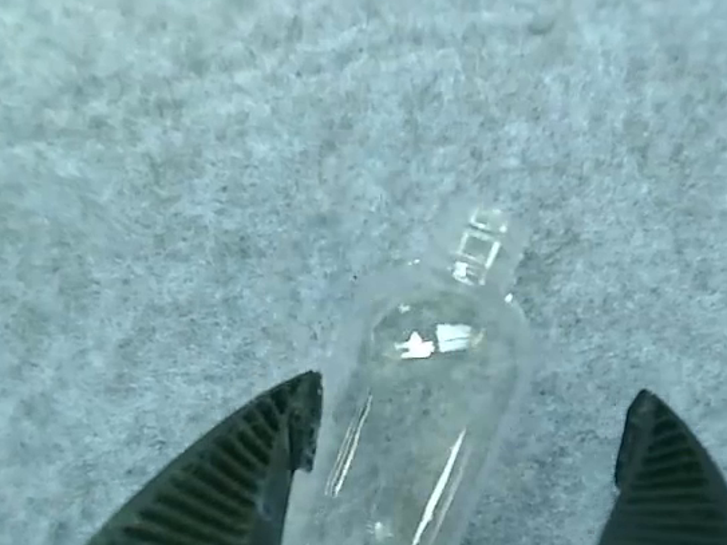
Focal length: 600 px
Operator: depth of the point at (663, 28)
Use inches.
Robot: ~5.2 in.
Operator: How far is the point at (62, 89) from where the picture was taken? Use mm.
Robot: ~133 mm.
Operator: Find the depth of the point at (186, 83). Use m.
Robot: ~0.133 m.
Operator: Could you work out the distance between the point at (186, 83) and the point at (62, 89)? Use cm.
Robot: ~2.7 cm.
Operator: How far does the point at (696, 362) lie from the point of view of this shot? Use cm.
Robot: ~15.5 cm.
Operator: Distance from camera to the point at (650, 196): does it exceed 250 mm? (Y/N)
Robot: N.
